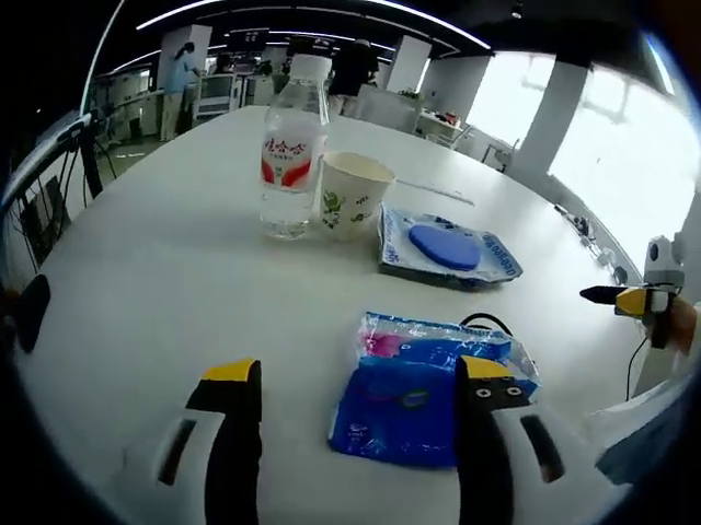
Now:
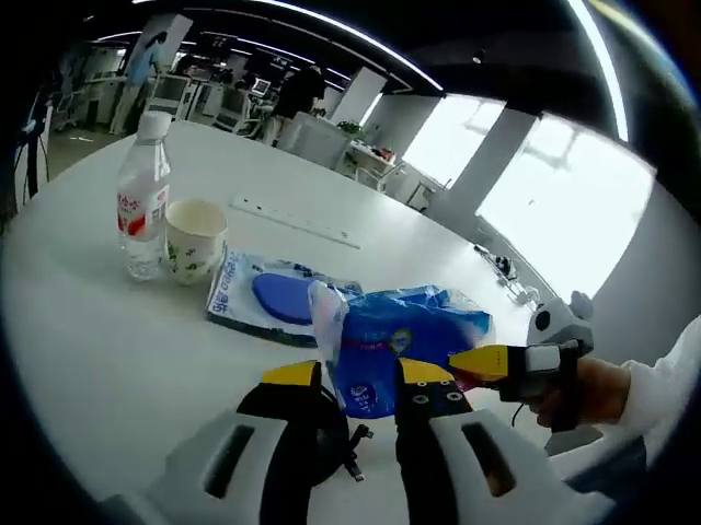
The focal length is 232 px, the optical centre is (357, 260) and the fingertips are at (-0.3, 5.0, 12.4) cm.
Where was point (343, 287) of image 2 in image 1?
[481, 237]
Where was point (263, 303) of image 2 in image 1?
[427, 252]
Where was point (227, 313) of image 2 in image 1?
[400, 262]
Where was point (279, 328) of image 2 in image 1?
[452, 273]
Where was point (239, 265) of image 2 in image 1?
[393, 218]
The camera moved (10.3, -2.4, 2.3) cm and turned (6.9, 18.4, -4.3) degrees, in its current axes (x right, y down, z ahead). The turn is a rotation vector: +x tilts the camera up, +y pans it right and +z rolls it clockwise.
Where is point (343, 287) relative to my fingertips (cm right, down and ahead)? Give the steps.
Match in image 1: (481, 237)
Lens distortion: too large to triangulate
Depth by eye: about 34.9 cm
Right of the camera = (x - centre x) * depth / focal length = (343 - 357) * 34.9 / 232 = -2.1 cm
Down from the camera = (y - centre y) * depth / focal length = (287 - 260) * 34.9 / 232 = 4.1 cm
Offset = (right, down, depth) - fingertips = (-2.1, 4.1, 34.9) - (-0.3, 5.0, 12.4) = (-1.8, -0.9, 22.5) cm
Between the fingers? no
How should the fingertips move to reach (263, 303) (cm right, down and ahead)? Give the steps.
Match in image 1: (427, 252)
Lens distortion: too large to triangulate
Depth by eye: about 25.1 cm
Right of the camera: about -11.0 cm
Down from the camera: about 5.0 cm
Offset = (right, down, depth) - fingertips = (-11.0, 5.0, 25.1) - (-0.3, 5.0, 12.4) = (-10.7, 0.0, 12.7) cm
Between the fingers? no
